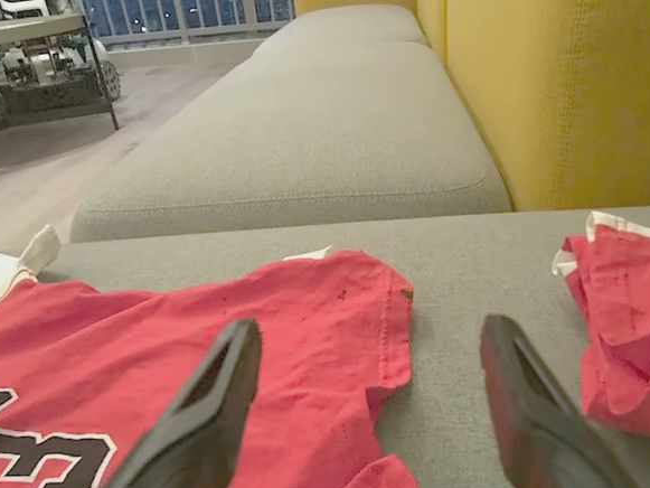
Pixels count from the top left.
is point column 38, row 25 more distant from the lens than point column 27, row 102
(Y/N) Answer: N
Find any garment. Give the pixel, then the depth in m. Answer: column 149, row 341, 0.32 m
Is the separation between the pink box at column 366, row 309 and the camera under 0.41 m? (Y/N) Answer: This photo doesn't show any pink box.
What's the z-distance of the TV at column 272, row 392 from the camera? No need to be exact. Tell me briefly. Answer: I can't find the TV in this picture.
